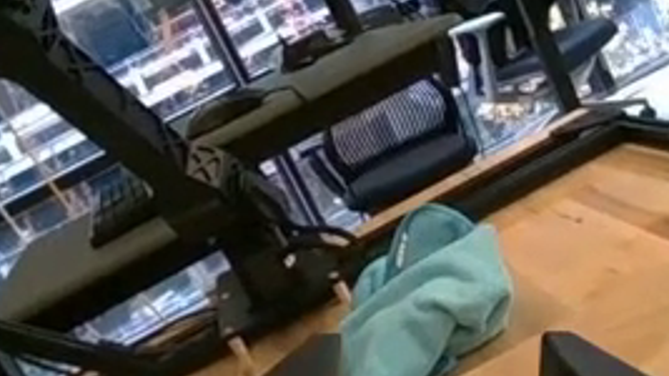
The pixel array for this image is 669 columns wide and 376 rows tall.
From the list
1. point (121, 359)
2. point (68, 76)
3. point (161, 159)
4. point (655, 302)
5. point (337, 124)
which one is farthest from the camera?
point (337, 124)

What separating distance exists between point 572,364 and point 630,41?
391.7cm

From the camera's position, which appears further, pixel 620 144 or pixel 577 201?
pixel 620 144

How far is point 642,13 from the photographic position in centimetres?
367.9

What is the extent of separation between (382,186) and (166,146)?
235.7cm

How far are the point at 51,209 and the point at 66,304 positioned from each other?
2.92m

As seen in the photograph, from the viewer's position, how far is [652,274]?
42.1 centimetres

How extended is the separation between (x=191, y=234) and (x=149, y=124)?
4.43 inches

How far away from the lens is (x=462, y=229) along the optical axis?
54.6 centimetres

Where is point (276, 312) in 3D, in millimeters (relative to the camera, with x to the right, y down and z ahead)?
(-52, 115, 749)

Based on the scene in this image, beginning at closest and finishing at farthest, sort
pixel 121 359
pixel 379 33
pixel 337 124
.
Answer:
pixel 121 359
pixel 337 124
pixel 379 33

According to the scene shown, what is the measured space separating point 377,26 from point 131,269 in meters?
0.74

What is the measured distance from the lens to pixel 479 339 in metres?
0.52

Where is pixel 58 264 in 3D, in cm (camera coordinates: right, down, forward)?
(-41.3, 11.6, 123.6)

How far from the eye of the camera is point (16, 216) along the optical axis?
149.66 inches

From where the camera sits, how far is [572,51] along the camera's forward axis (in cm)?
352.1

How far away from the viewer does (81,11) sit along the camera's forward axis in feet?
11.82

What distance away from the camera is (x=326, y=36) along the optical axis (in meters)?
1.55

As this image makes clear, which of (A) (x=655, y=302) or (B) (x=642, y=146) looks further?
(B) (x=642, y=146)

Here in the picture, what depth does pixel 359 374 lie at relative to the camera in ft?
1.61

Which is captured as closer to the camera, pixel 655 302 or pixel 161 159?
pixel 655 302

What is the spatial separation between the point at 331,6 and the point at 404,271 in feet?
3.74

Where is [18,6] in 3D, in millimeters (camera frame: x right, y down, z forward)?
(-211, -122, 561)
